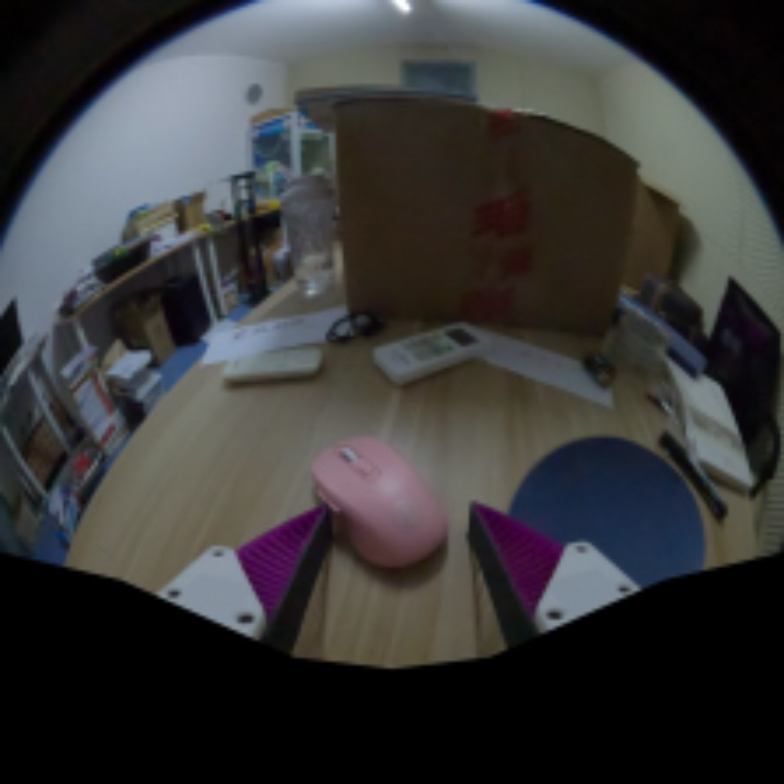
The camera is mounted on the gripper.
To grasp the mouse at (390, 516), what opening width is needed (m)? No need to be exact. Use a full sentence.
The true width of the mouse at (390, 516) is 0.05 m.
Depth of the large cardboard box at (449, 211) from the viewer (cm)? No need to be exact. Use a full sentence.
Along the camera's viewing axis, the large cardboard box at (449, 211) is 32 cm out.
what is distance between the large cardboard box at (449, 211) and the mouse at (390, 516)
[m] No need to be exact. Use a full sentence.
The segment joining the large cardboard box at (449, 211) and the mouse at (390, 516) has a length of 0.33 m.
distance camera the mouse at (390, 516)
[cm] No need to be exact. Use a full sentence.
The distance from the camera to the mouse at (390, 516) is 16 cm.
